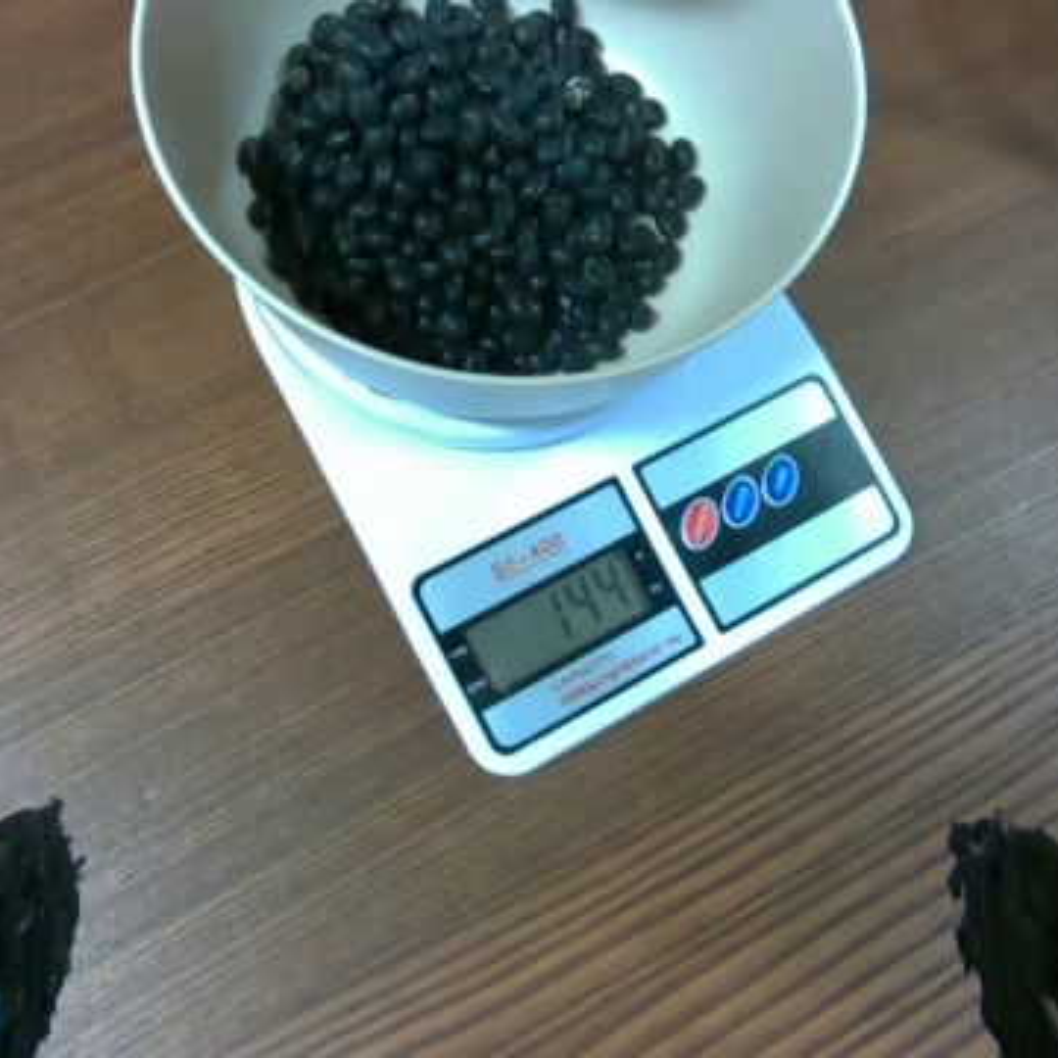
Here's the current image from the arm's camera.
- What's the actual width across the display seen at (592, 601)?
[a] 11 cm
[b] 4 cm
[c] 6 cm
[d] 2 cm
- d
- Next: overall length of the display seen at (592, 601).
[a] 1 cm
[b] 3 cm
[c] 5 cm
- c
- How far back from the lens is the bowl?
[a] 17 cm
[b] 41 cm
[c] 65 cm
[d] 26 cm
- d
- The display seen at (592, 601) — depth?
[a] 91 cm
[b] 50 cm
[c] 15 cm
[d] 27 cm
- d
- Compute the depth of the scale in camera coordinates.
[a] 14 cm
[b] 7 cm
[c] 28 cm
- c
